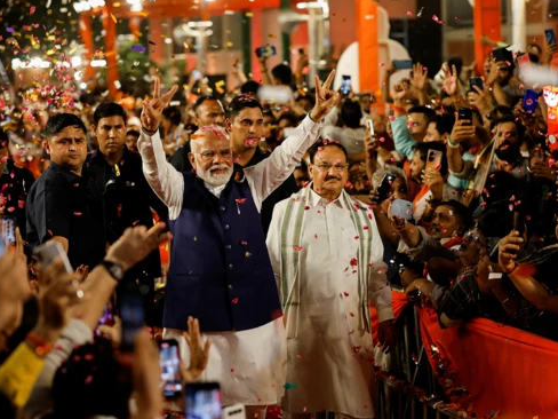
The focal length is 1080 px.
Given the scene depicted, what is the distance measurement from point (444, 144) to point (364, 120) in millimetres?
2648

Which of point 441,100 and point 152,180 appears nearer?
point 152,180

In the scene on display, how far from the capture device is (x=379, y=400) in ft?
25.3

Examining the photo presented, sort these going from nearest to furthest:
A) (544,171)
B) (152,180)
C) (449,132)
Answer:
(152,180) < (544,171) < (449,132)

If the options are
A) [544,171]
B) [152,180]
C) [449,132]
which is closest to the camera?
[152,180]

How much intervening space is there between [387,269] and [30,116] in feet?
21.1

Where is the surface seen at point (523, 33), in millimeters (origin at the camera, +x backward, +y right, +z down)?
(-15903, 3586, -2579)

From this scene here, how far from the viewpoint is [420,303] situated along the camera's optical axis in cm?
718

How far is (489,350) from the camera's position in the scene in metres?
6.38

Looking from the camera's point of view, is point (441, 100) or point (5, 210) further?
point (441, 100)

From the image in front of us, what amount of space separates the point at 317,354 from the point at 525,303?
147cm

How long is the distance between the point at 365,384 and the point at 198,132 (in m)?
1.93

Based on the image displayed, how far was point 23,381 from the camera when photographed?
10.9ft

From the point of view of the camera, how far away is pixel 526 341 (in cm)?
598

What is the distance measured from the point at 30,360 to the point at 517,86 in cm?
751

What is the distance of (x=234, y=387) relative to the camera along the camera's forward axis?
6.44 metres

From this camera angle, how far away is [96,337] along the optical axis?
398cm

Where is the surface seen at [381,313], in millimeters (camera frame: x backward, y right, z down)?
(-6991, 661, 668)

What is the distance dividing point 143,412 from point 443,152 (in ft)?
21.6

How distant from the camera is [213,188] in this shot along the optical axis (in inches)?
260

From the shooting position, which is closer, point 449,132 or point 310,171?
point 310,171

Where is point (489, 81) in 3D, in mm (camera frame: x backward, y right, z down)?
(-9946, 1938, -1172)

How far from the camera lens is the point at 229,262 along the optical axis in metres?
6.43
